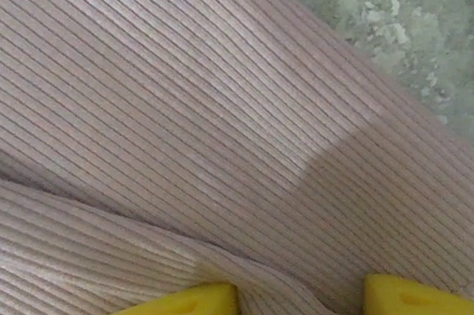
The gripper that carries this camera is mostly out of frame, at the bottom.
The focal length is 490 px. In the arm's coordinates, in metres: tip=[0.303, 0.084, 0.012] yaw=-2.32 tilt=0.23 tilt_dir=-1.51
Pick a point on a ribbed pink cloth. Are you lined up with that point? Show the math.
Ribbed pink cloth: at (145, 126)
Spot straight below the gripper: (299, 300)
Gap right in the picture ~ -0.025 m
Gap up in the picture ~ 0.037 m
Picture right, in the arm's axes = (cos(yaw), sin(yaw)) = (cos(-2.32), sin(-2.32)) = (-0.681, -0.732)
Picture up, in the arm's axes = (-sin(yaw), cos(yaw)) = (0.732, -0.681)
Move = gap right * picture right + gap up * picture up = -0.025 * (-0.681, -0.732) + 0.037 * (0.732, -0.681) = (0.044, -0.007) m
Target = tip + move = (0.303, 0.084) + (0.044, -0.007) = (0.347, 0.077) m
Distance to move = sqrt(0.044**2 + (-0.007)**2) = 0.045 m
Lined up (within 0.02 m)? 0.045 >= 0.02, so no
